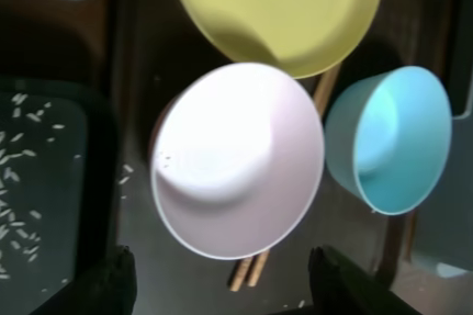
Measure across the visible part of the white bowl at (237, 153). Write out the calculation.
Actual size ≈ 11.8 cm
Opposite edges: (237, 64), (237, 258)
Size in pixels = 258 - 64 = 194 px
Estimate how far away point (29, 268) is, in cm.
20.7
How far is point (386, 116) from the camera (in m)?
0.327
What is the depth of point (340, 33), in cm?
27.8
